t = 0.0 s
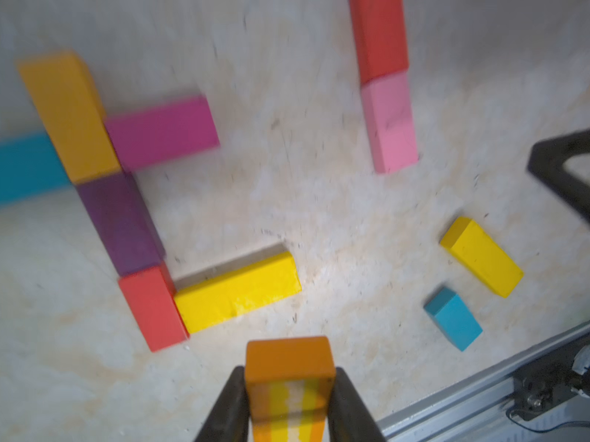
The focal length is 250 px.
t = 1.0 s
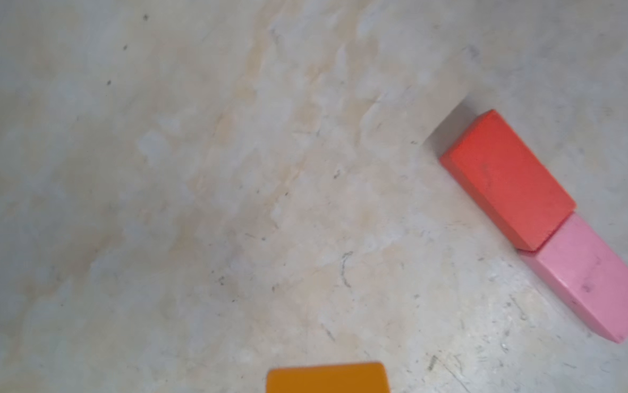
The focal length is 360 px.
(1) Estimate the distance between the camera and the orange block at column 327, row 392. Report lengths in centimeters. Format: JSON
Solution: {"result_cm": 8.0}
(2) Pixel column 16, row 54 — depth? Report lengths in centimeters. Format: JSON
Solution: {"result_cm": 16.3}
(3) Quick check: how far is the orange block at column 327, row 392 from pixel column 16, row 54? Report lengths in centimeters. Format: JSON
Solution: {"result_cm": 18.9}
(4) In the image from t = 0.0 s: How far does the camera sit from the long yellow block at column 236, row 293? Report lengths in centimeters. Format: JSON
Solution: {"result_cm": 17.7}
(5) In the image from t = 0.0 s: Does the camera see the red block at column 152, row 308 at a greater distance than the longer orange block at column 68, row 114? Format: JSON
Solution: {"result": true}
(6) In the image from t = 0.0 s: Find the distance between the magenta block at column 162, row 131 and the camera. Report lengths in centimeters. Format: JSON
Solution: {"result_cm": 14.5}
